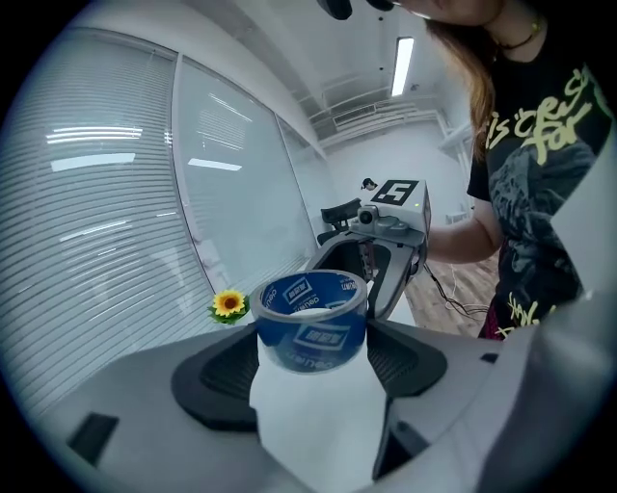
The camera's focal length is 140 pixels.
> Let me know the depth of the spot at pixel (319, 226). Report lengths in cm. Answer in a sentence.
The spot at pixel (319, 226) sits 166 centimeters from the camera.
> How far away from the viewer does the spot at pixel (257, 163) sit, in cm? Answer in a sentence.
From the viewpoint of this photo, the spot at pixel (257, 163) is 86 centimeters away.
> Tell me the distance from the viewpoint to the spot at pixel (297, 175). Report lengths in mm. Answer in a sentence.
Along the camera's viewing axis, the spot at pixel (297, 175) is 1397 millimeters out.
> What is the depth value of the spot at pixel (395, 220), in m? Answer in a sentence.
Looking through the camera, the spot at pixel (395, 220) is about 0.16 meters away.
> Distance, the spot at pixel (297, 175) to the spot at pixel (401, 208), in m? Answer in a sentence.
The distance separating the spot at pixel (297, 175) and the spot at pixel (401, 208) is roughly 1.46 meters.
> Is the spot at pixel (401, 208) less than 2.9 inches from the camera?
No.
